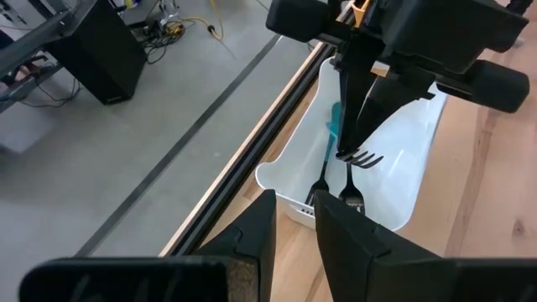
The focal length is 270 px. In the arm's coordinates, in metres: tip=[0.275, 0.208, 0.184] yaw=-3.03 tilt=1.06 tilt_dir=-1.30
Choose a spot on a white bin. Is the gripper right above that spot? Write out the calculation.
White bin: at (388, 183)
Where the gripper would land: (338, 297)
Gap right in the picture ≈ 0.072 m
Gap up in the picture ≈ 0.110 m
Picture right, in the arm's axes = (cos(yaw), sin(yaw)) = (cos(-3.03), sin(-3.03)) = (-0.994, -0.111)
Picture up, in the arm's axes = (-sin(yaw), cos(yaw)) = (0.111, -0.994)
Move = gap right × picture right + gap up × picture up = 0.072 × (-0.994, -0.111) + 0.110 × (0.111, -0.994) = (-0.059, -0.117) m
Target = tip + move = (0.275, 0.208) + (-0.059, -0.117) = (0.216, 0.091) m
Length of the move = √((-0.059)² + (-0.117)²) = 0.131 m
Lined up (within 0.02 m)? 0.131 ≥ 0.02, so no
